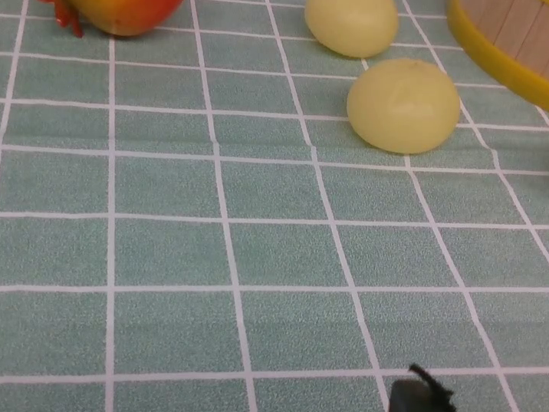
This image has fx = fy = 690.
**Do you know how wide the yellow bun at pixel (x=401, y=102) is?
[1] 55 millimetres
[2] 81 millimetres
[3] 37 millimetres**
1

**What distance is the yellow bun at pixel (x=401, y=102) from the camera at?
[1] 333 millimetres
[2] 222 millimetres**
1

